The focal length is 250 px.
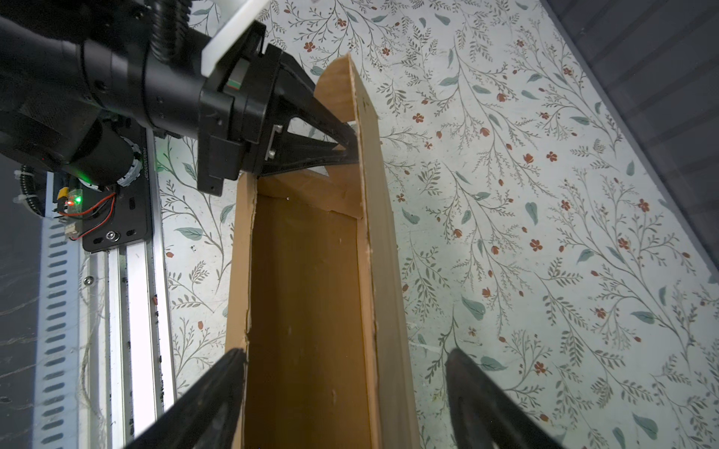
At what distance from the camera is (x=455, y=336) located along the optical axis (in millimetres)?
303

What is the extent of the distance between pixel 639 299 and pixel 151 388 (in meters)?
0.60

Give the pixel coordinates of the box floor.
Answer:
(307,291)

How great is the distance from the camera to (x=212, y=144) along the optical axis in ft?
0.42

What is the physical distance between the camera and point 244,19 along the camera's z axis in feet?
0.40

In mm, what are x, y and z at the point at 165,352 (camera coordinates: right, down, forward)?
(-196, 137, 275)

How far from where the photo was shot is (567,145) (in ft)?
1.30

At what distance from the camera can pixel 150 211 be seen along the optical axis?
31.6 centimetres

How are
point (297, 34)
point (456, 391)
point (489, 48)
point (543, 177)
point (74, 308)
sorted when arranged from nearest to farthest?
point (456, 391), point (74, 308), point (543, 177), point (297, 34), point (489, 48)

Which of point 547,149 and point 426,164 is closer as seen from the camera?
point 426,164

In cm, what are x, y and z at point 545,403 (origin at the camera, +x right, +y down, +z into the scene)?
(23.0, 20.0, 29.0)

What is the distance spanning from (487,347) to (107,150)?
0.48 m

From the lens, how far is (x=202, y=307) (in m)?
0.29

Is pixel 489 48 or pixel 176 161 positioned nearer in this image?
pixel 176 161

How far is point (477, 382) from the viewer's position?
0.08 meters

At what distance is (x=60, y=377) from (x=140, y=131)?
0.902ft

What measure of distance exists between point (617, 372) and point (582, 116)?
0.35 meters

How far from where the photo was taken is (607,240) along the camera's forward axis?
356 mm
